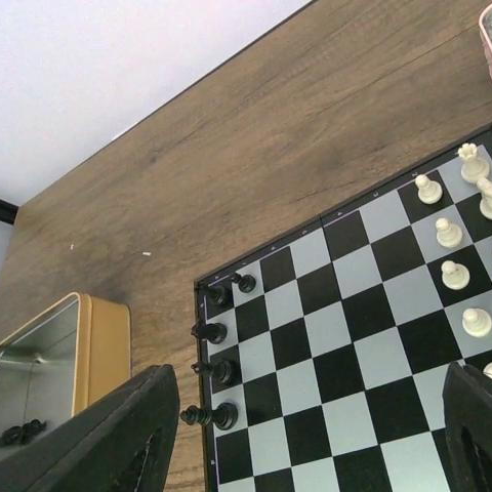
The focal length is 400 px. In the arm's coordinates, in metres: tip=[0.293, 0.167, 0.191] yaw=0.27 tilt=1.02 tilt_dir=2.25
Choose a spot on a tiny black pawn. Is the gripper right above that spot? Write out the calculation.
Tiny black pawn: at (245, 282)
Where the gripper would land: (467, 421)
Gap right in the image ≈ -0.156 m
Gap up in the image ≈ 0.108 m
Image right, in the arm's axes = (cos(yaw), sin(yaw)) = (cos(0.27), sin(0.27)) = (0.964, 0.267)
Image up, in the arm's axes = (-sin(yaw), cos(yaw)) = (-0.267, 0.964)
Move = gap right * image right + gap up * image up = -0.156 * (0.964, 0.267) + 0.108 * (-0.267, 0.964) = (-0.179, 0.062) m
New position = tip + move = (0.293, 0.167) + (-0.179, 0.062) = (0.114, 0.229) m
Length of the move = sqrt((-0.179)^2 + 0.062^2) = 0.189 m
Lined up (within 0.02 m)? 0.189 >= 0.02, so no
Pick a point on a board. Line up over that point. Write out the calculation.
Board: at (347, 333)
Where the gripper would land: (467, 421)
Gap right in the image ≈ -0.069 m
Gap up in the image ≈ 0.057 m
Image right, in the arm's axes = (cos(yaw), sin(yaw)) = (cos(0.27), sin(0.27)) = (0.964, 0.267)
Image up, in the arm's axes = (-sin(yaw), cos(yaw)) = (-0.267, 0.964)
Move = gap right * image right + gap up * image up = -0.069 * (0.964, 0.267) + 0.057 * (-0.267, 0.964) = (-0.082, 0.037) m
New position = tip + move = (0.293, 0.167) + (-0.082, 0.037) = (0.211, 0.204) m
Length of the move = sqrt((-0.082)^2 + 0.037^2) = 0.090 m
Lined up to begin with (within 0.02 m)? 0.090 >= 0.02, so no
